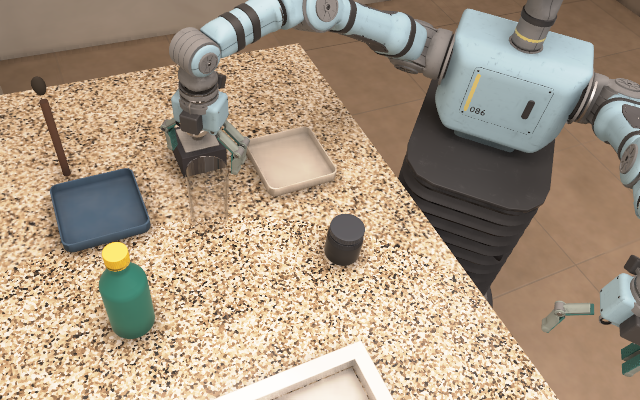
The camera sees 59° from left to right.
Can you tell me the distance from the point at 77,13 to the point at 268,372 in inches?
94.28

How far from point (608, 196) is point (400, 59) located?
1.808 meters

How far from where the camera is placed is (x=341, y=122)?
4.235ft

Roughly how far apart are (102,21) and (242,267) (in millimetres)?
2228

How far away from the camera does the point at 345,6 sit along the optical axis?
0.997m

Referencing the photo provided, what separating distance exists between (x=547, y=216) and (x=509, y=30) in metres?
1.465

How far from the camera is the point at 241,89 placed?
1327 millimetres

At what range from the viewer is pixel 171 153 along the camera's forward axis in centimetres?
116.7

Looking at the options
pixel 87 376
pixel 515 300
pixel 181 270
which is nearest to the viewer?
pixel 87 376

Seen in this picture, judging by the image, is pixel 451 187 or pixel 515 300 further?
pixel 515 300

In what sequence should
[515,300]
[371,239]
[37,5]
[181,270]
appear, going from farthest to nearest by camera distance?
[37,5] → [515,300] → [371,239] → [181,270]

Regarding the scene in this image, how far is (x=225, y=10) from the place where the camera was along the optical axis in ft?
9.923

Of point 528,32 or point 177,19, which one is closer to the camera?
point 528,32

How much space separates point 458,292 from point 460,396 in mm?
194

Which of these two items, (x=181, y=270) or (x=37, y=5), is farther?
(x=37, y=5)

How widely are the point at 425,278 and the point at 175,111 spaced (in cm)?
53.0

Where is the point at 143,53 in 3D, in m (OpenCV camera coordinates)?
(-0.889, -0.738, 2.853)

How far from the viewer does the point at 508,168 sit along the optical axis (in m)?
1.246

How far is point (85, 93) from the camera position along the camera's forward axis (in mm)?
1257

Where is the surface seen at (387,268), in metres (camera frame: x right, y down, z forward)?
(0.124, 0.126, 1.039)

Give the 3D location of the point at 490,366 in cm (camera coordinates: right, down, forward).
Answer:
(28.1, 27.4, 93.3)

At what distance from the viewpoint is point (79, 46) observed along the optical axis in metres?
2.813

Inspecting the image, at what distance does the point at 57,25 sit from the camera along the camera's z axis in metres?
2.688
